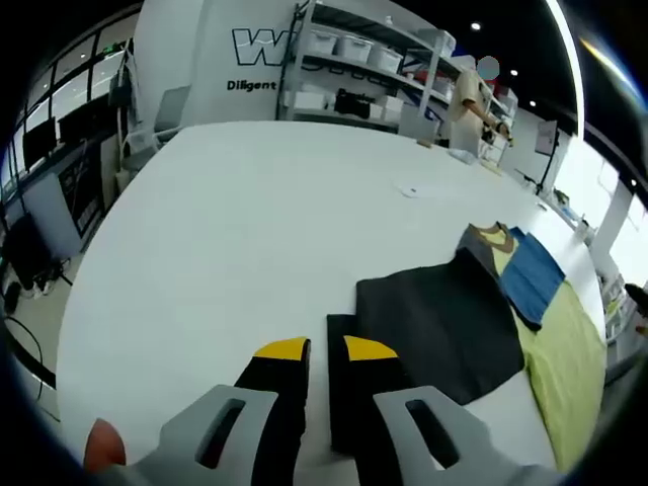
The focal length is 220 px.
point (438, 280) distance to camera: 18.4 centimetres
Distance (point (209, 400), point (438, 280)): 19.9 centimetres
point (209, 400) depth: 4.6 centimetres
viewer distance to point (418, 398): 5.3 centimetres
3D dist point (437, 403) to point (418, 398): 0.7 centimetres
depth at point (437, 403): 4.9 centimetres
